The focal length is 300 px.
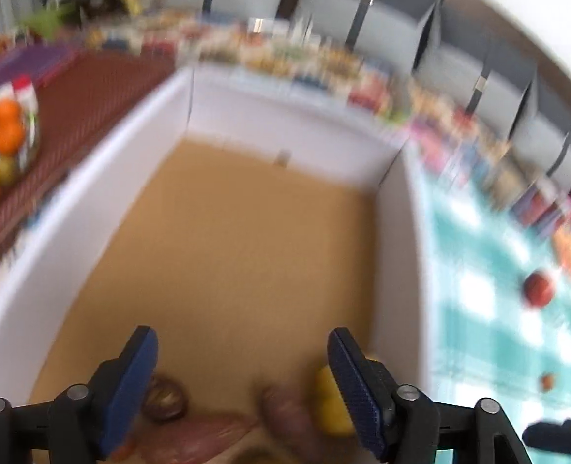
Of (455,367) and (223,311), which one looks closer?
(223,311)

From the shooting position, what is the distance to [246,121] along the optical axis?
39.0 centimetres

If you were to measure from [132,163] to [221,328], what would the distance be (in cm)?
18.8

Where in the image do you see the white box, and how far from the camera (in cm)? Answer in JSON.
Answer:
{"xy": [412, 232], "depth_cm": 28.7}

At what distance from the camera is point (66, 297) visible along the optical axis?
8.37 inches

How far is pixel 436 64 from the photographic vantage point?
41.54 inches

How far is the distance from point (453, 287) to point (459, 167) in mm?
277

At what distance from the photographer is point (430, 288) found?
22.8cm

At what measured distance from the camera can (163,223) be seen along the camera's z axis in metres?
0.305

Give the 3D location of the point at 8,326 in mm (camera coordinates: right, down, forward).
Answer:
(-186, 62, 134)

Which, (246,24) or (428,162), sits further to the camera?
(246,24)

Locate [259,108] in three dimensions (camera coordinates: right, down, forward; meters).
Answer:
(-0.030, -0.162, 0.372)

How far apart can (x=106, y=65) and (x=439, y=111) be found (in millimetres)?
1145

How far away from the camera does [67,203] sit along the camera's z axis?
0.607ft

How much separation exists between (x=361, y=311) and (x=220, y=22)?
1245 mm

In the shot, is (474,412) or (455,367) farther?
(455,367)

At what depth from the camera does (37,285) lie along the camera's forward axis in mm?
166

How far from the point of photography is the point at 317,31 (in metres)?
1.062

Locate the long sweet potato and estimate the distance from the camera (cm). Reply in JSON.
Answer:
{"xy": [195, 439], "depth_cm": 17.2}
